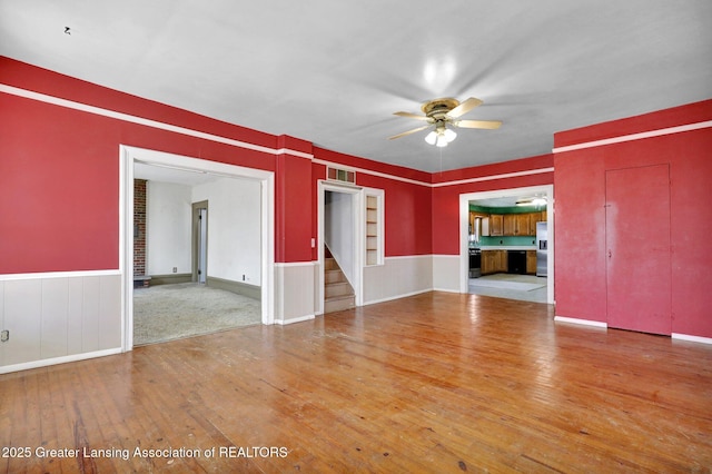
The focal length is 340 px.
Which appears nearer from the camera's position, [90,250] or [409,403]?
[409,403]

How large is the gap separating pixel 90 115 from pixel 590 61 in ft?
15.9

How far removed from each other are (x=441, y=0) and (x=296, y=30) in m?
1.08

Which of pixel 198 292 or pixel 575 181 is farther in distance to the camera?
pixel 198 292

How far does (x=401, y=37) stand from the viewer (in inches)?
105

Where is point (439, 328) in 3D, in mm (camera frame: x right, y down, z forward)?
(1156, 1263, 4621)

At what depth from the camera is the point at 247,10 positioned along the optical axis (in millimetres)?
2361

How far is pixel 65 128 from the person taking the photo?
10.7 feet

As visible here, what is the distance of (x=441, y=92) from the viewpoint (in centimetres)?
360

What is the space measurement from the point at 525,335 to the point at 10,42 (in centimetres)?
592

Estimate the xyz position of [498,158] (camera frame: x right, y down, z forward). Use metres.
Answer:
(2.79, -1.53, 6.55)

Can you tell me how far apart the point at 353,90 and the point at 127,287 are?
323 centimetres

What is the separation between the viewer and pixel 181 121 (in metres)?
4.05

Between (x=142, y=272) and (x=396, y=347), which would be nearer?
(x=396, y=347)

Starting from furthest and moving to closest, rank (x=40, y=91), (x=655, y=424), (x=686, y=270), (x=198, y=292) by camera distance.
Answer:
(x=198, y=292), (x=686, y=270), (x=40, y=91), (x=655, y=424)

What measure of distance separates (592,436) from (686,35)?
10.1ft

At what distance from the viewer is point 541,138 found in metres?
5.28

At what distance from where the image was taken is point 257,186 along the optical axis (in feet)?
22.6

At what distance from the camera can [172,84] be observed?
135 inches

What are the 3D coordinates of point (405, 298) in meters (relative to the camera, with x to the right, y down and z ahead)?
(1.03, 1.29, 7.00)

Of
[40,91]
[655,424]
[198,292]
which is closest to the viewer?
[655,424]

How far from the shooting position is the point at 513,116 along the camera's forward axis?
432 cm

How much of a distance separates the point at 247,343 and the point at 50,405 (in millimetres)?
1785
